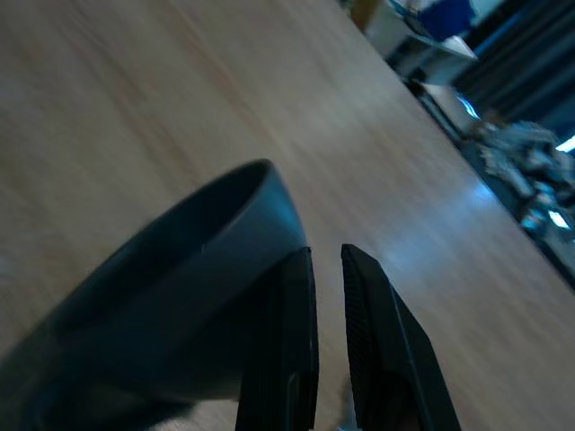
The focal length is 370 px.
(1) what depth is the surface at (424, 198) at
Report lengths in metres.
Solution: 0.388
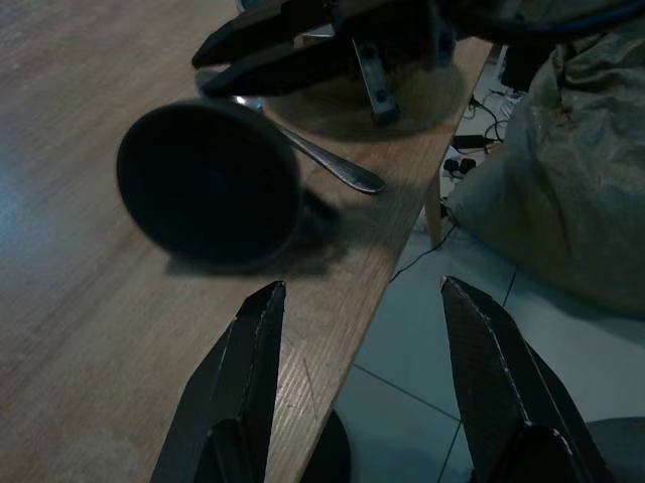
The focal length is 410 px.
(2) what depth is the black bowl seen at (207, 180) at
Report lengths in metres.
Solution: 0.209
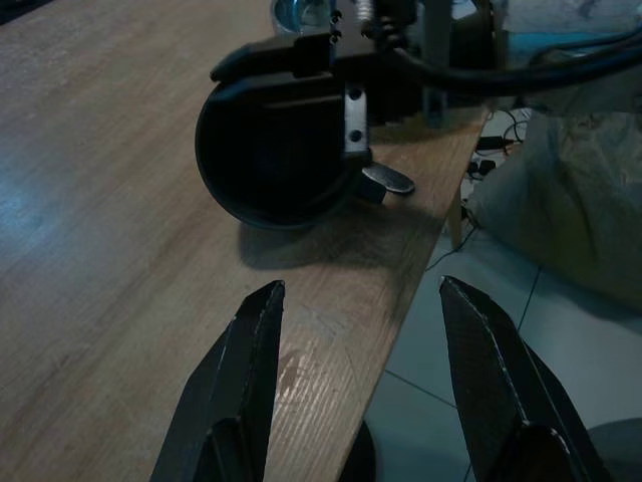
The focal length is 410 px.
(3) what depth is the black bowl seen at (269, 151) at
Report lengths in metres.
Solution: 0.225
